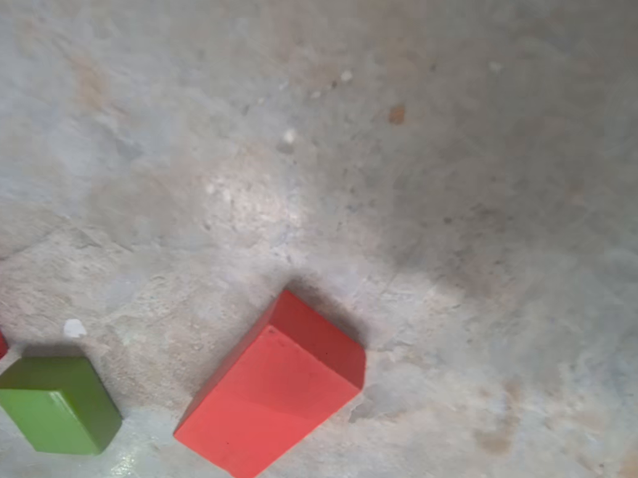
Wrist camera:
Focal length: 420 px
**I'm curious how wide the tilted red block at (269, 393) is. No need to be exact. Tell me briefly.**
To fit around the tilted red block at (269, 393), the fingers should spread 3 cm.

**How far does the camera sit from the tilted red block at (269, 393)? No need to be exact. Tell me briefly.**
From the lens, the tilted red block at (269, 393) is about 12 cm away.

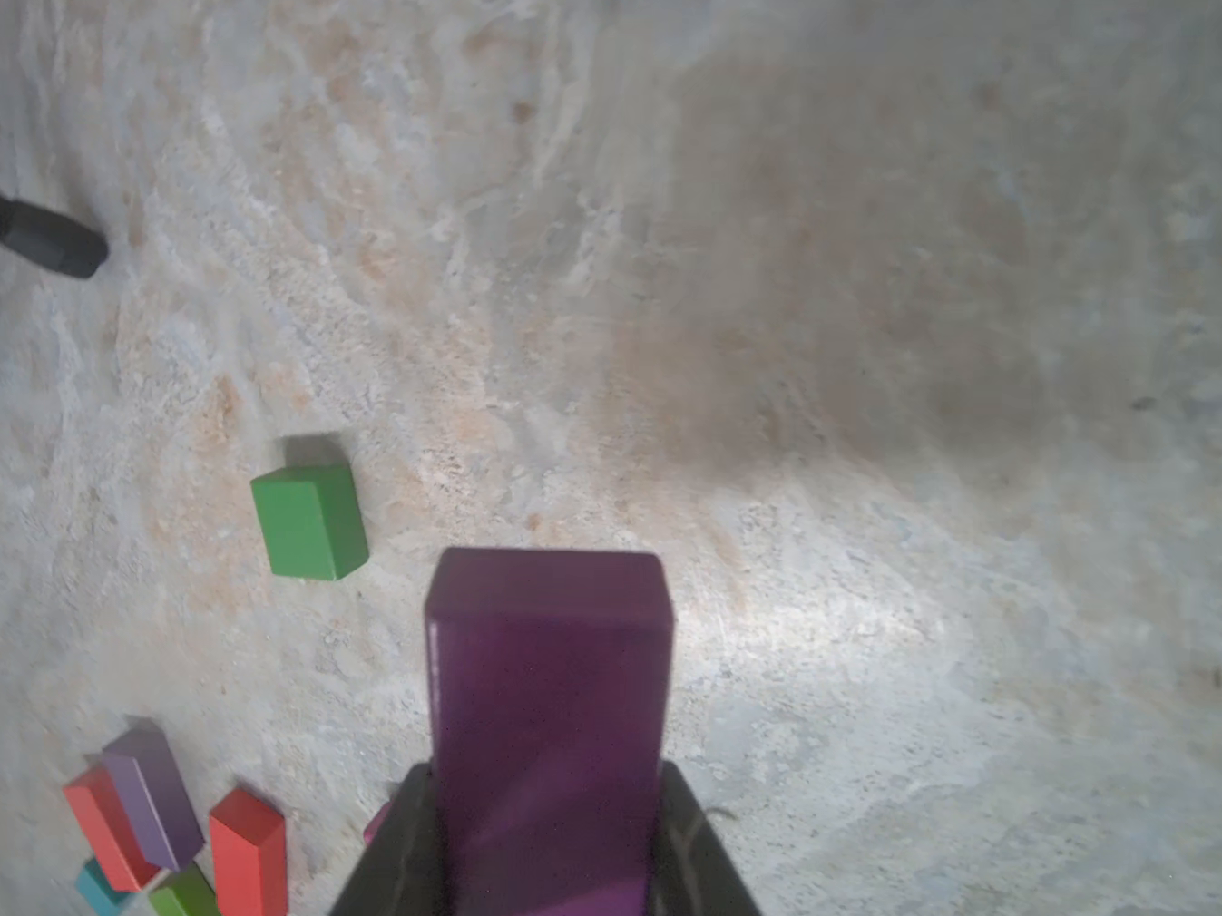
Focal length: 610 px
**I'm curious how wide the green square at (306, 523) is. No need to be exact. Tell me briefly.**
To fit around the green square at (306, 523), the fingers should spread 3 cm.

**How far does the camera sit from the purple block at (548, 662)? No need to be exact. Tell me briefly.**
From the lens, the purple block at (548, 662) is about 8 cm away.

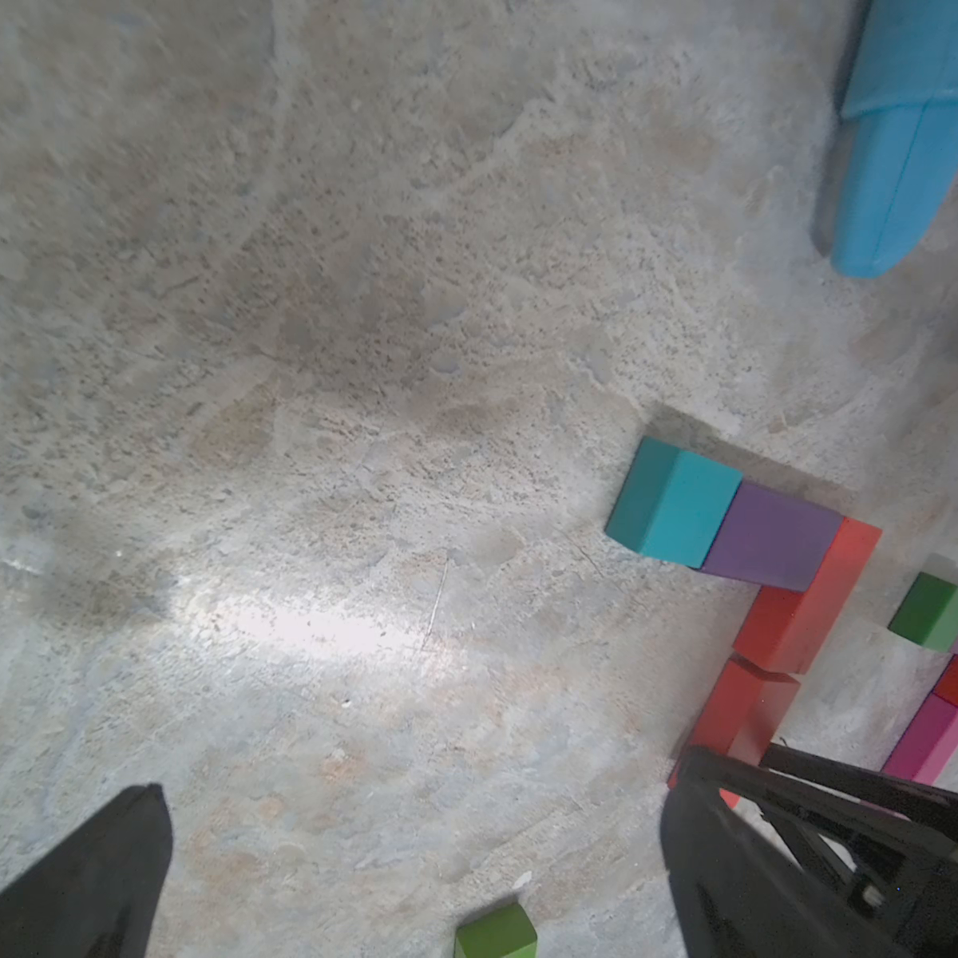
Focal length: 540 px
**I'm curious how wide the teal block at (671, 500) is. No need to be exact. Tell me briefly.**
To fit around the teal block at (671, 500), the fingers should spread 3 cm.

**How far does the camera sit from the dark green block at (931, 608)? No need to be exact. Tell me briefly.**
From the lens, the dark green block at (931, 608) is about 24 cm away.

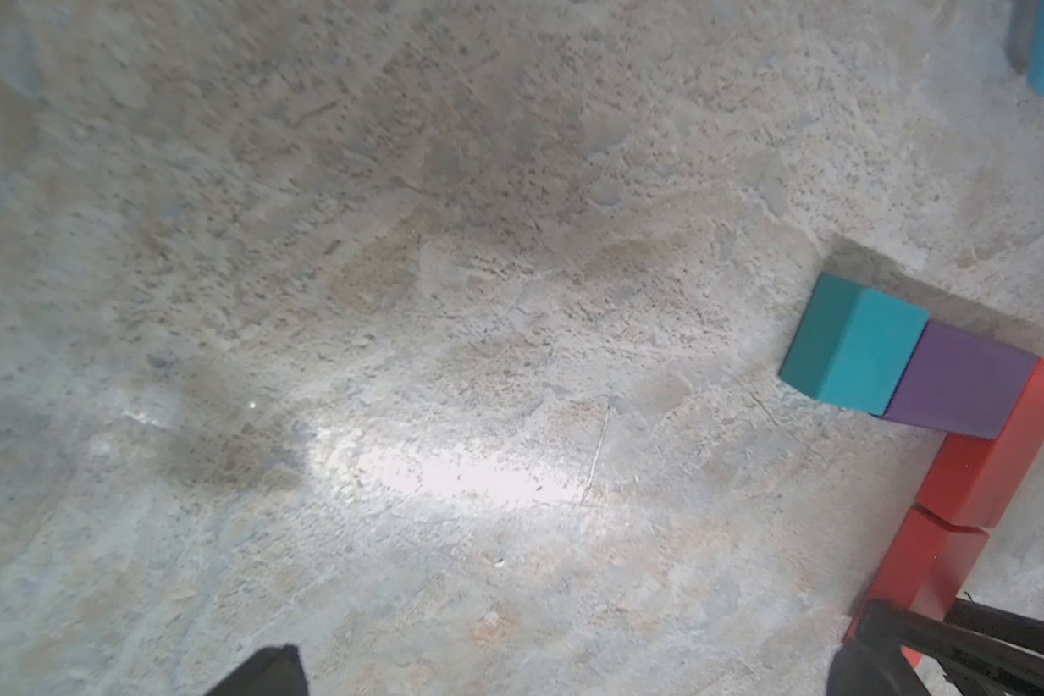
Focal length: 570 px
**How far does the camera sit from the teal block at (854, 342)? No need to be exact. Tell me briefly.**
From the lens, the teal block at (854, 342) is about 14 cm away.

